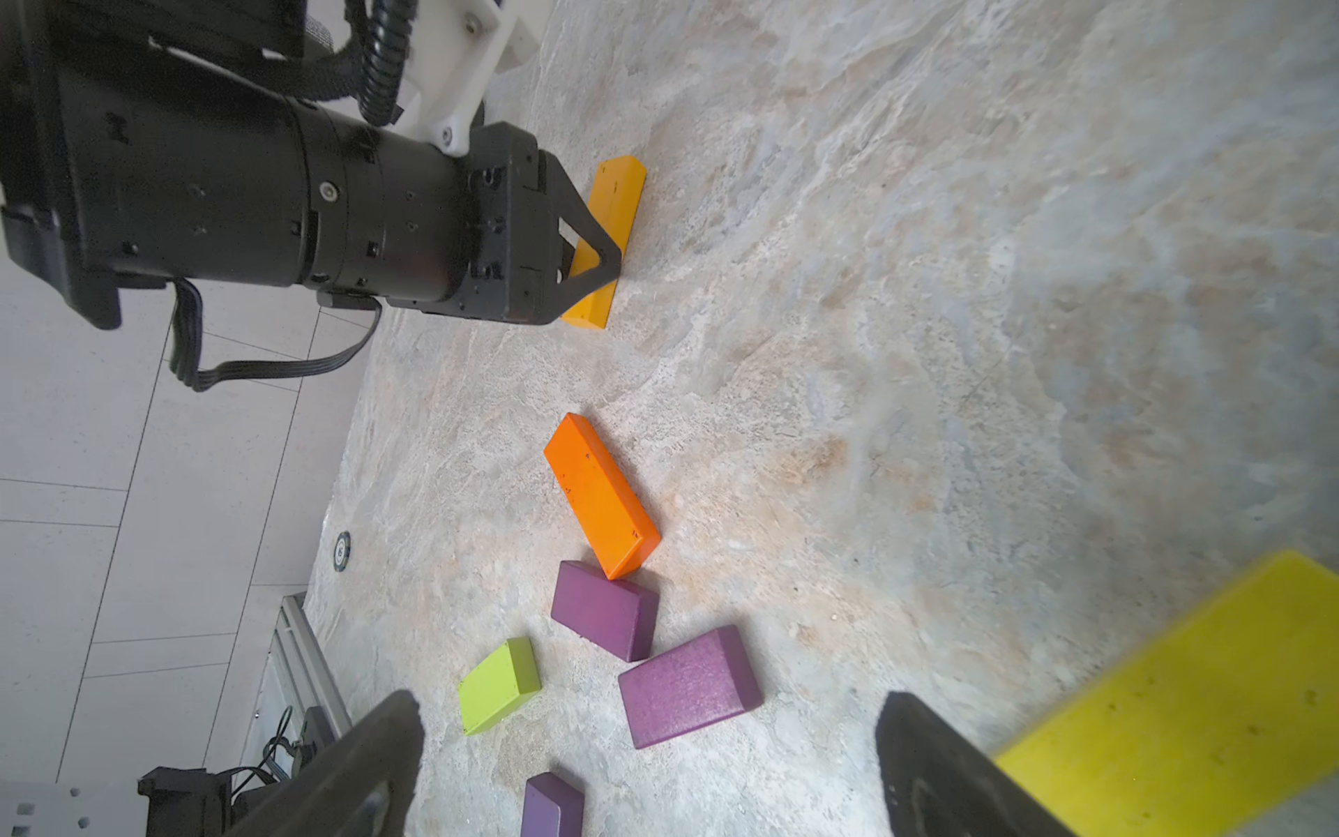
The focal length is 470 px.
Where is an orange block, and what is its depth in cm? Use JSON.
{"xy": [621, 533], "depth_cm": 22.8}
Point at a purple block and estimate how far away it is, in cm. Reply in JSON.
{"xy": [694, 687], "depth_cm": 18.9}
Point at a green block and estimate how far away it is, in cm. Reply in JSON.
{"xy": [499, 684], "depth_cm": 27.3}
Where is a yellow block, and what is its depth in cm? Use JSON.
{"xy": [1201, 734], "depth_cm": 10.3}
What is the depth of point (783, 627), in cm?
18.3
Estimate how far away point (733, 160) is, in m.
0.241
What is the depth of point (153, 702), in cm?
57.2
